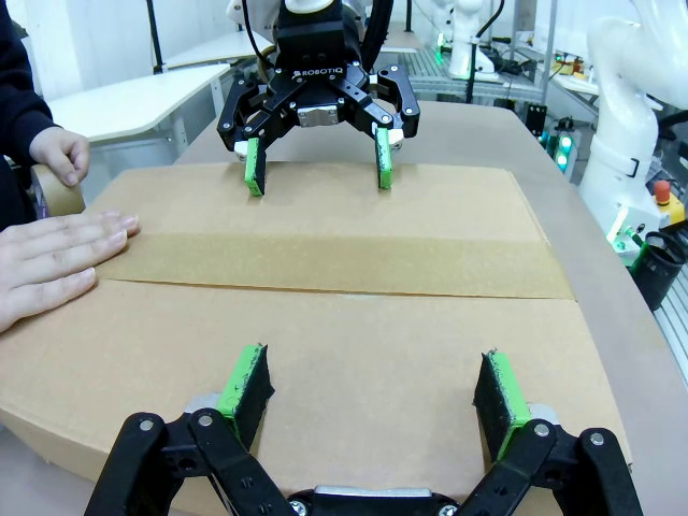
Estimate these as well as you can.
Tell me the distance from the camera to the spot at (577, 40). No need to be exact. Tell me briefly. About 52 inches from the camera.
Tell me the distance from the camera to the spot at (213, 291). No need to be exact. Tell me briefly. About 8 inches from the camera.
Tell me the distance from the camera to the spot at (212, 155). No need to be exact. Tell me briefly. About 23 inches from the camera.
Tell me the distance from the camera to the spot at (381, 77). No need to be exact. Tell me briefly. About 11 inches from the camera.
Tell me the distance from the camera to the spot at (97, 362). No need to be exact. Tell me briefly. About 6 inches from the camera.
